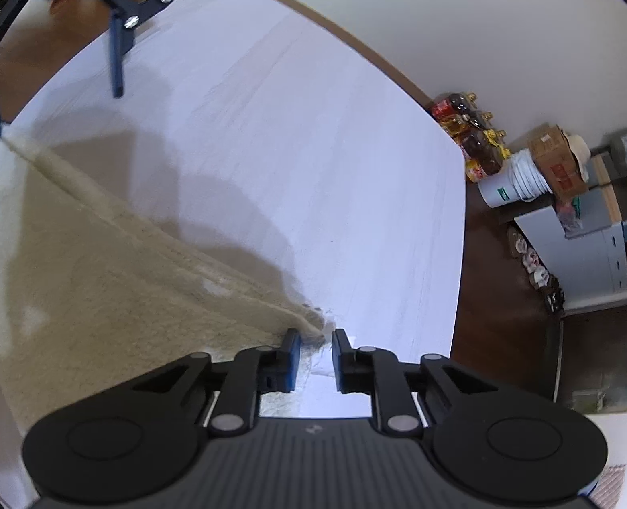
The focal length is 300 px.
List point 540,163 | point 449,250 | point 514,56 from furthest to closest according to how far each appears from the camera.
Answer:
point 540,163 > point 514,56 > point 449,250

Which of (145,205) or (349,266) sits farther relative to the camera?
(349,266)

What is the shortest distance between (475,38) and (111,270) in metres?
1.695

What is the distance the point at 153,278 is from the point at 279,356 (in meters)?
0.067

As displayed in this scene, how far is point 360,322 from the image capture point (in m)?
0.170

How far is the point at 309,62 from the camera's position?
199mm

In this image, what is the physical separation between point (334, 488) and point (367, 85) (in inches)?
10.66

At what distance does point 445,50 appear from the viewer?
1.179 metres

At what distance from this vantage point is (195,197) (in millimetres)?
135

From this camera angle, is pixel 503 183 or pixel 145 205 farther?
pixel 503 183

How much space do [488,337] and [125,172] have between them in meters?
1.690

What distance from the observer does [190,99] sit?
143 millimetres

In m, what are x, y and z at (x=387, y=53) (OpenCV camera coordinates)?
(0.398, -1.106, 1.332)

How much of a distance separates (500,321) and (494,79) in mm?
1368

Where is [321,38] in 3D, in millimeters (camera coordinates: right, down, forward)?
(7, -193, 216)

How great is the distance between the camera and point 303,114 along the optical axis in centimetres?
18.3

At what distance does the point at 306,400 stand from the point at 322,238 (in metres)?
0.088

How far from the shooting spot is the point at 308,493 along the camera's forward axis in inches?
1.48

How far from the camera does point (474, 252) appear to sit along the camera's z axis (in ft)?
4.736

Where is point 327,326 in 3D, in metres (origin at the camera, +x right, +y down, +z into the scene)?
(0.008, 0.039, 0.158)

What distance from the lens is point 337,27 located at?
1.307m

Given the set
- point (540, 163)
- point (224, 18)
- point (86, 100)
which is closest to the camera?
point (86, 100)

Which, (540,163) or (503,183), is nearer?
(540,163)
